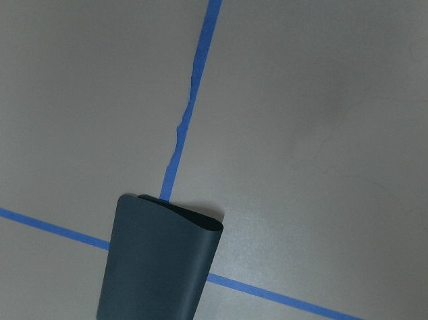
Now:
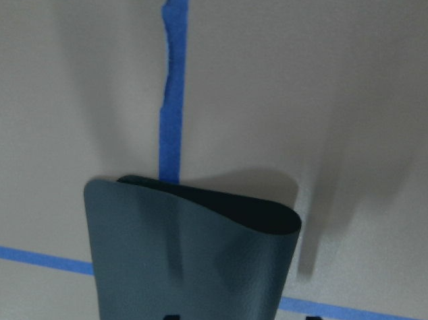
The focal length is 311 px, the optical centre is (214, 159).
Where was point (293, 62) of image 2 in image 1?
[251, 114]
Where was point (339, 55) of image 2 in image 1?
[273, 113]
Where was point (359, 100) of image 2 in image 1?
[282, 135]
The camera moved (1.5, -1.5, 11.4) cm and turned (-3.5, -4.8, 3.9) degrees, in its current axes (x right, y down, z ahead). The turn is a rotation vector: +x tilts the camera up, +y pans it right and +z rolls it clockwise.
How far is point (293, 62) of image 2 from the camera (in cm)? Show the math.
In image 1: (251, 114)
Lens distortion: small
With the camera's turn undone = (251, 114) rotated by (3.5, 4.8, -3.9) degrees = (274, 90)
Disparity in y = 90 - 62 = 28 px
Pixels from centre = 90 - 159 = -69 px
Depth = (focal length * move down - pixels from centre * move ahead) / disparity = (311 * (-1.5) - (-69) * 11.4) / 28 = (-466.5 - (-786.6)) / 28 = 320.1 / 28 = 11.4 cm
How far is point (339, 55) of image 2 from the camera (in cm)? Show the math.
In image 1: (273, 113)
Lens distortion: small
With the camera's turn undone = (273, 113) rotated by (3.5, 4.8, -3.9) degrees = (297, 87)
Disparity in x = 297 - 339 = -42 px
Pixels from centre = 297 - 214 = 83 px
Depth = (focal length * move right - pixels from centre * move ahead) / disparity = (311 * 1.5 - 83 * 11.4) / (-42) = (466.5 - 946.2) / (-42) = -479.7 / (-42) = 11.4 cm
